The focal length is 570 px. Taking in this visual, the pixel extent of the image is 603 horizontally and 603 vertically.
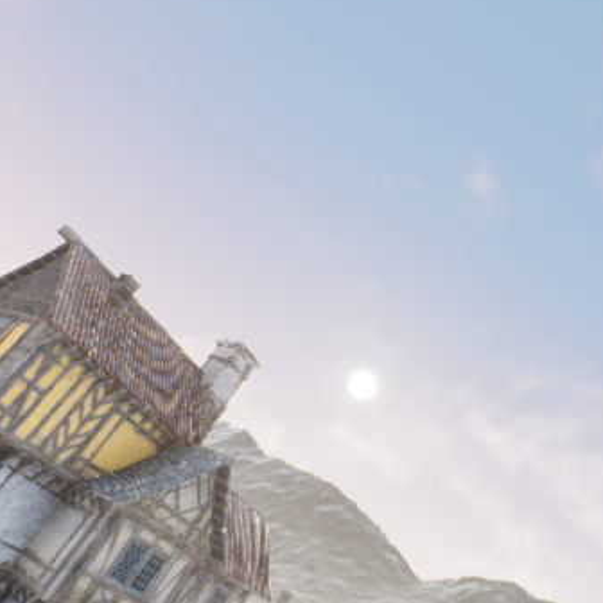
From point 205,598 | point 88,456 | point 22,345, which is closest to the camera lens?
point 22,345

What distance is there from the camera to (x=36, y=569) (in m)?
16.7

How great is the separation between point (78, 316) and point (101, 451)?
13.8 feet

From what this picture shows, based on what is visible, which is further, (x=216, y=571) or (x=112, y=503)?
(x=216, y=571)

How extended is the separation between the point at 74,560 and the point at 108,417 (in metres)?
4.32

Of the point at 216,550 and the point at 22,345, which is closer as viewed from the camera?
the point at 22,345

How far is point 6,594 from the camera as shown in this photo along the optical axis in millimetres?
17344

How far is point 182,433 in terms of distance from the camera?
20.5m

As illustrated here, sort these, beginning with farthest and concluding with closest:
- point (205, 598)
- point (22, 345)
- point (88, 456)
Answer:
point (205, 598) → point (88, 456) → point (22, 345)

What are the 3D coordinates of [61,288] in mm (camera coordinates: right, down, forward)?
(-6600, -104, 18085)

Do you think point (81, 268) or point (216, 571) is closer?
point (81, 268)

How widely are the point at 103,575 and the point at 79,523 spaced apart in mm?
1672

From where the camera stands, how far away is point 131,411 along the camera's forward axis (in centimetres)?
1924

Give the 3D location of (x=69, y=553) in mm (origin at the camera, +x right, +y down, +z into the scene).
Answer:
(-6458, 7254, 16512)

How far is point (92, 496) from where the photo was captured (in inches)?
692

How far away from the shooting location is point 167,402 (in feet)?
67.4

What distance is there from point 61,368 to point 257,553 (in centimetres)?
1171

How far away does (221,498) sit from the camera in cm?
1931

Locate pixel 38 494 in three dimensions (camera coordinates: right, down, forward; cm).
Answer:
(-768, 594, 1790)

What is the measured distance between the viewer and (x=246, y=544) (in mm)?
23326

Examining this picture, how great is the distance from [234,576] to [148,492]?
22.0 feet

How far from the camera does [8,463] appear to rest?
17088 millimetres

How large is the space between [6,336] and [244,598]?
517 inches
